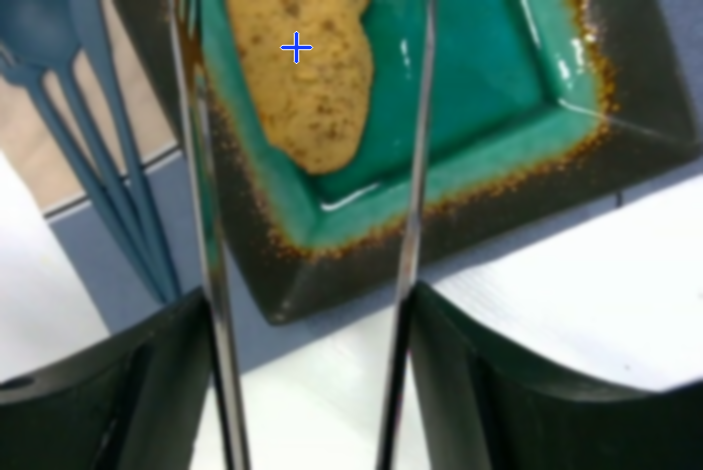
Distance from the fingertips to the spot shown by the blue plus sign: 10 cm.
